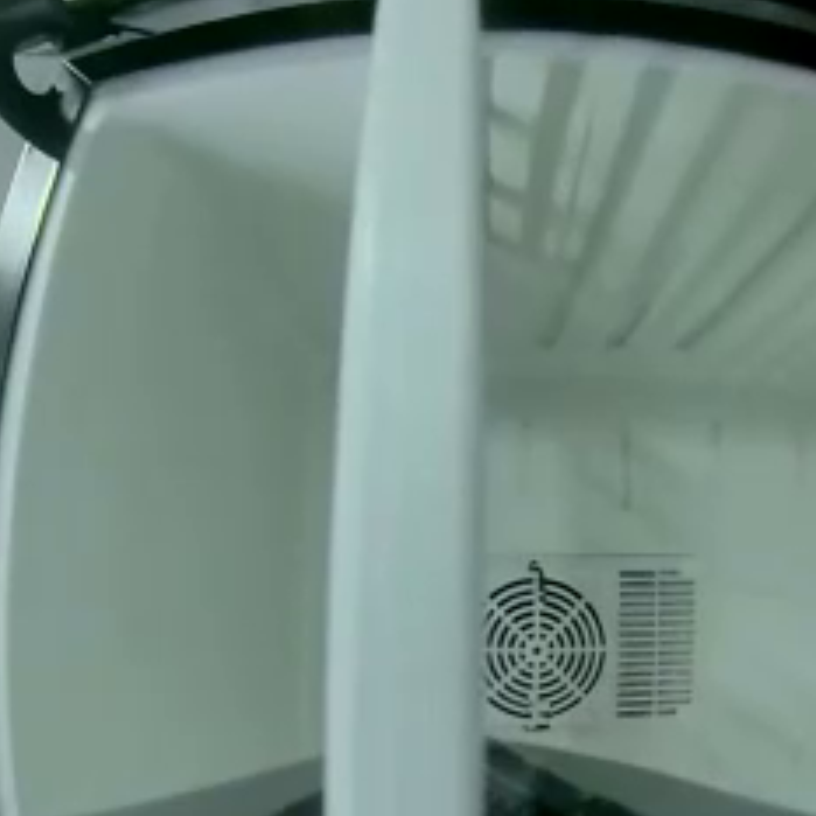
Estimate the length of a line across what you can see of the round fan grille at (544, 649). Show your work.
True size ≈ 8.8 cm
Edges: (544, 576), (544, 723)
Size in the image = 723 − 576 = 147 px
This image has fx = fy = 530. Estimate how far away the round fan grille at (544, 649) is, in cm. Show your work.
Distance from the camera = focal length × true size ÷ size in the image = 530 × 8.8 ÷ 147 = 31.7 cm
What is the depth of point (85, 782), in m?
0.127
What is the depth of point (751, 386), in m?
0.311
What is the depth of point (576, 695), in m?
0.294
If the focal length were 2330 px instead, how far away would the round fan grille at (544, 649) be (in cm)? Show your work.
Distance from the camera = focal length × true size ÷ size in the image = 2330 × 8.8 ÷ 147 = 139.5 cm
